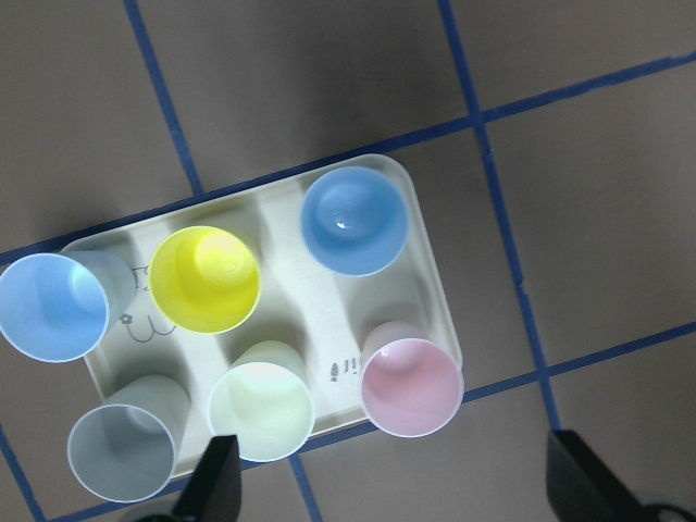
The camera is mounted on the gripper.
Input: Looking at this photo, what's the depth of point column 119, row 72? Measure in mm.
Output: Roughly 395 mm from the viewpoint.
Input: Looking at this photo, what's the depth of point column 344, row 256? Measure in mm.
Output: Roughly 372 mm from the viewpoint.
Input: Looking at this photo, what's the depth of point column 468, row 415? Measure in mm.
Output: Roughly 476 mm from the viewpoint.
